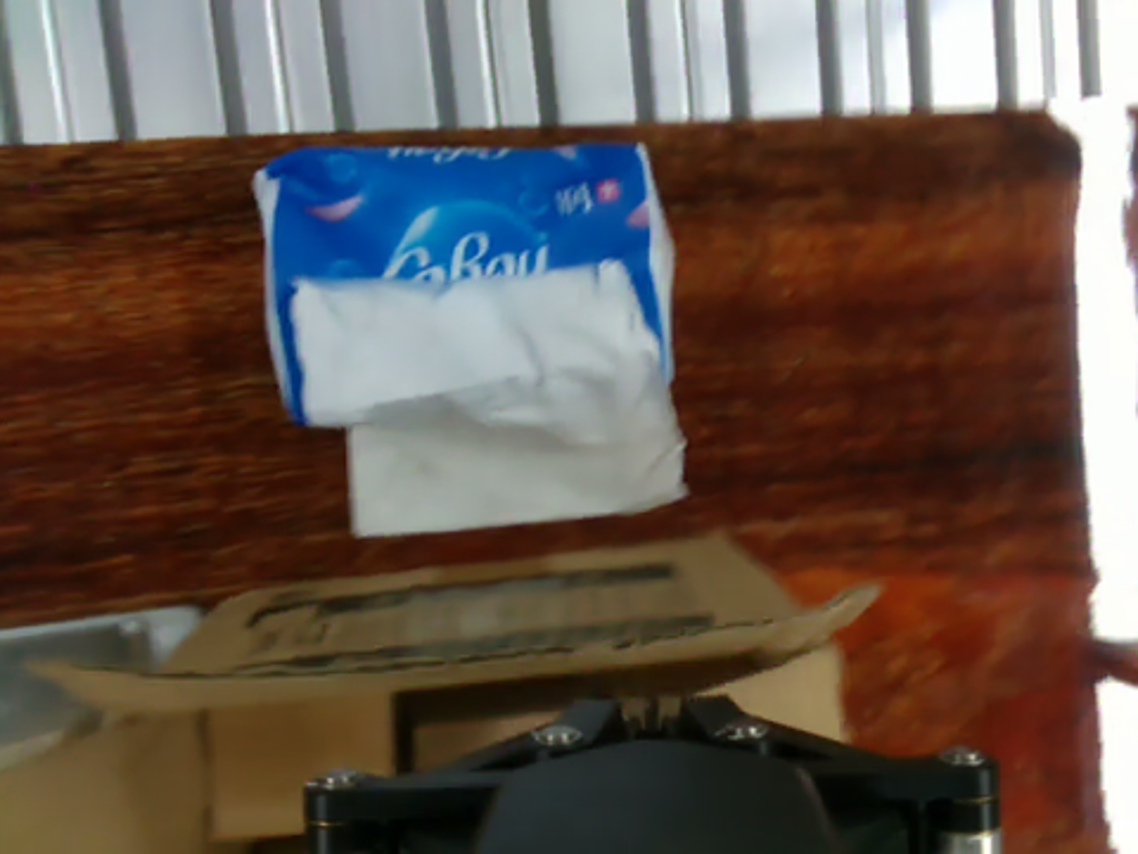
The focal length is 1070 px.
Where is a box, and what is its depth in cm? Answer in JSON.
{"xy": [373, 674], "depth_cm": 27.4}
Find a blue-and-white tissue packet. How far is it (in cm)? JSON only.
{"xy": [468, 262], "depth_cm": 38.6}
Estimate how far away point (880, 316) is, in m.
0.471
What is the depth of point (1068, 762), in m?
0.511
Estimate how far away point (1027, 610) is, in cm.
49.9
